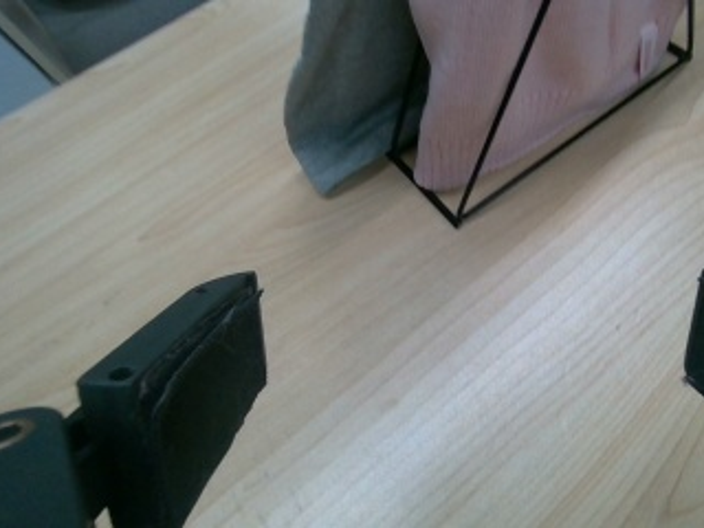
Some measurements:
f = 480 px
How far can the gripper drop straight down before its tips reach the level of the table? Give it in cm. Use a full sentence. To bring its tips level with the table, the hand must descend 12.5 cm.
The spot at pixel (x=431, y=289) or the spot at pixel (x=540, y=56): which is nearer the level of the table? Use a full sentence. The one that's lower is the spot at pixel (x=431, y=289).
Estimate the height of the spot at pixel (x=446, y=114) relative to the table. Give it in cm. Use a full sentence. Relative to the table, the height of the spot at pixel (x=446, y=114) is 6.6 cm.
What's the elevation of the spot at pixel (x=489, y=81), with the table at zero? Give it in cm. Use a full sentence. Measured up from the table, the spot at pixel (x=489, y=81) is at 8.1 cm.
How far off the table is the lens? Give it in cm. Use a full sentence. The camera is 23.0 cm above the table.
